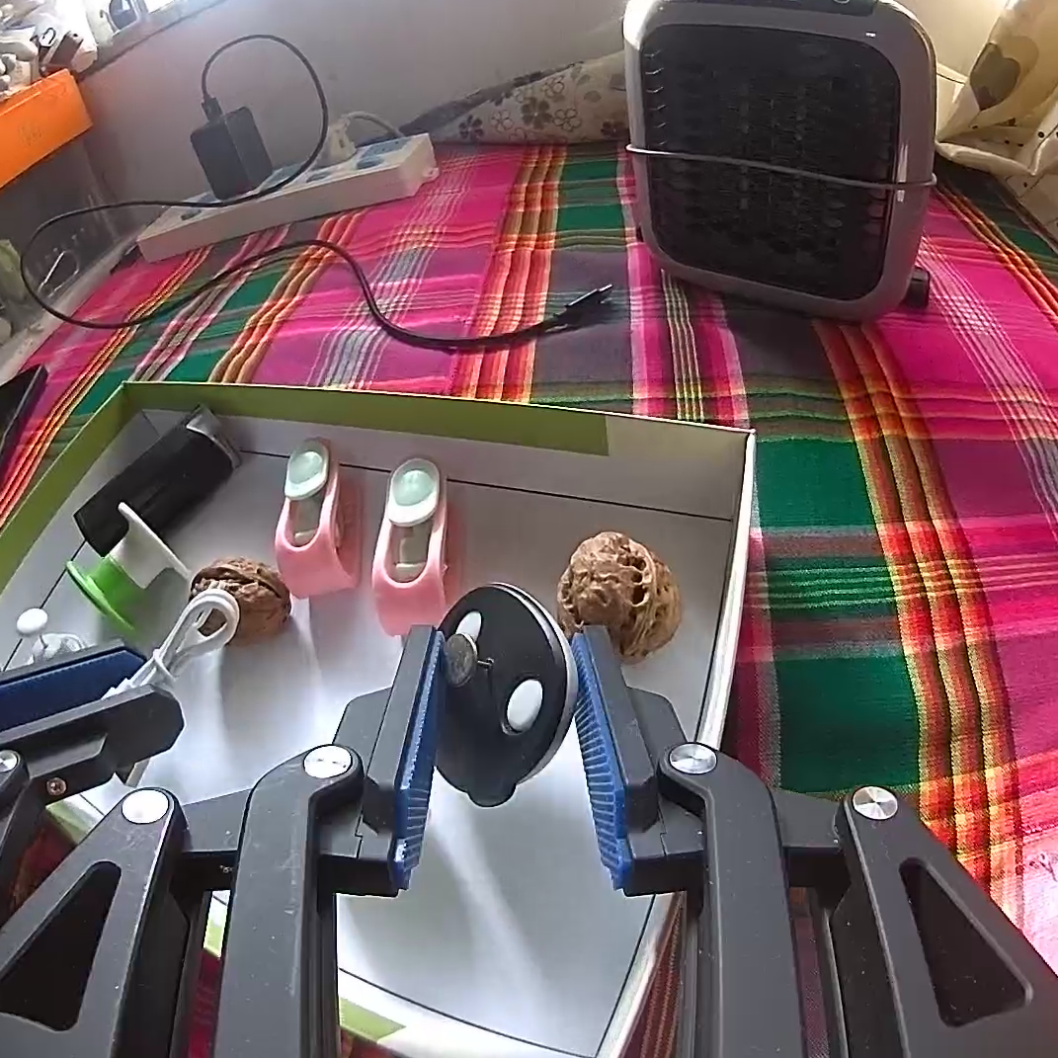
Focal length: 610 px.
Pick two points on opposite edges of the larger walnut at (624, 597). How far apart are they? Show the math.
Physical size ≈ 2.9 cm
Endpoints: (566, 567), (679, 625)
Size in the image = √((679 - 566)² + (625 - 567)²) = 127 px
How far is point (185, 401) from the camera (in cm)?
21.1
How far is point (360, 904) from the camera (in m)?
0.113
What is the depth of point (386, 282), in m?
0.291
